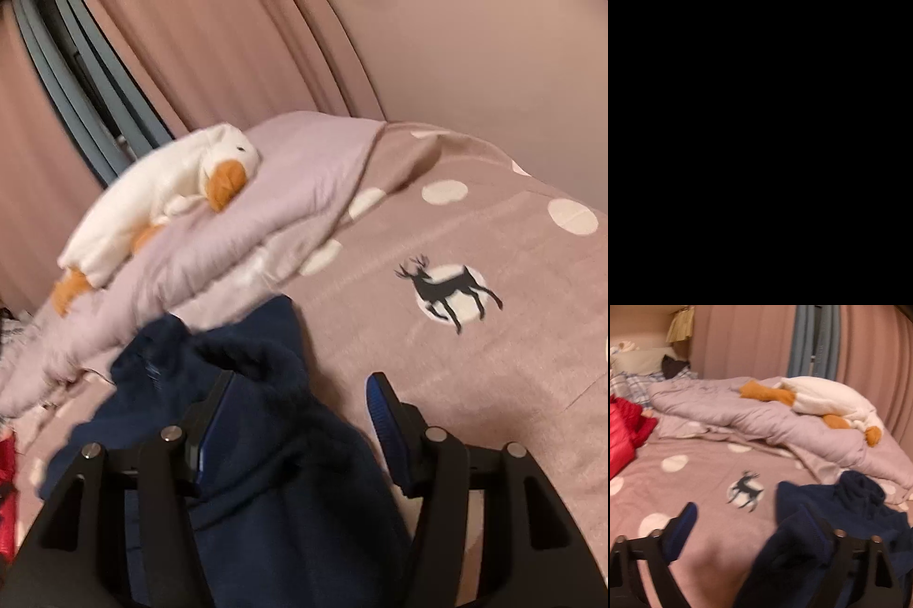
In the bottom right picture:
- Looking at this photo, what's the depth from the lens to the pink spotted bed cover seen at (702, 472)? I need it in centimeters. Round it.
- 30 cm
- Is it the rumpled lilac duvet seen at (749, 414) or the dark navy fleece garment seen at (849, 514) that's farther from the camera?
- The rumpled lilac duvet
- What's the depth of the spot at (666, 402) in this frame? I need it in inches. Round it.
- 21 in
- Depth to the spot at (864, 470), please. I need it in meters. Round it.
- 0.36 m
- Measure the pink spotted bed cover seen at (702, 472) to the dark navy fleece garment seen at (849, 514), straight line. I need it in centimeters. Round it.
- 33 cm
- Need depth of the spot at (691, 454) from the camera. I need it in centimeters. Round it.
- 34 cm
